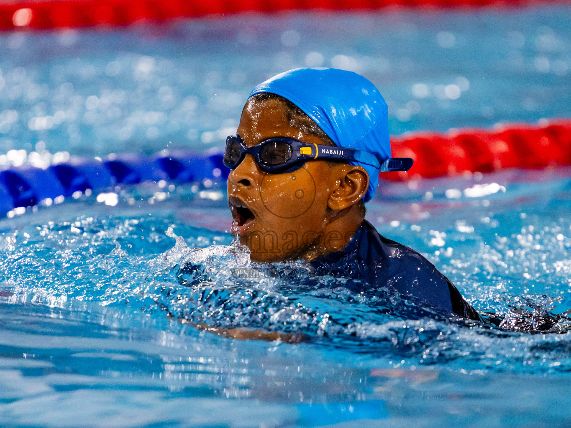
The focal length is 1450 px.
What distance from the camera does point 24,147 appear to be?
31.7 ft

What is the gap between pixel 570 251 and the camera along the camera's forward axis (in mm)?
6632

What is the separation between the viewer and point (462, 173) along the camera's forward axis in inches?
361

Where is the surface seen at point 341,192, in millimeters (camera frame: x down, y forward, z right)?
(-66, 4417, 172)

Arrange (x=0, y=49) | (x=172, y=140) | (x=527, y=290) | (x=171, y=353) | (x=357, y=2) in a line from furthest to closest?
(x=357, y=2) → (x=0, y=49) → (x=172, y=140) → (x=527, y=290) → (x=171, y=353)

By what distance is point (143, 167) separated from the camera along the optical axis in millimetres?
8615

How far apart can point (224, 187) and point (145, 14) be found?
7360 mm

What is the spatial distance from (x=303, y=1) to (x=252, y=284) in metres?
12.4

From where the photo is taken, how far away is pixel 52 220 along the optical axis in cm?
677

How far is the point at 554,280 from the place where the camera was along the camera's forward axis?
6.03 metres

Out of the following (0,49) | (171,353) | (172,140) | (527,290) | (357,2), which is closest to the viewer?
(171,353)

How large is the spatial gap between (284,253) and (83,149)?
18.6ft

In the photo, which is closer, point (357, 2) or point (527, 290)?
point (527, 290)

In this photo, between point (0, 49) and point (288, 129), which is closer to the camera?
point (288, 129)

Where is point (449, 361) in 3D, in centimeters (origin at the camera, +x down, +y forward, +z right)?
(38, 371, 42)

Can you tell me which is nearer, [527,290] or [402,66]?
[527,290]

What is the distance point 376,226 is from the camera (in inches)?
286

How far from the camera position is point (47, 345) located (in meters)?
3.81

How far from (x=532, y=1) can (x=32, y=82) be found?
23.7 ft

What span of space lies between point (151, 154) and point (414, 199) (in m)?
1.97

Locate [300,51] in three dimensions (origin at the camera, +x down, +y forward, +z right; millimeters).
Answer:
(-1617, 14452, 146)

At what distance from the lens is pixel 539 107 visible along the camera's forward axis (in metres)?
11.9

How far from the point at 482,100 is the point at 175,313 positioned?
330 inches
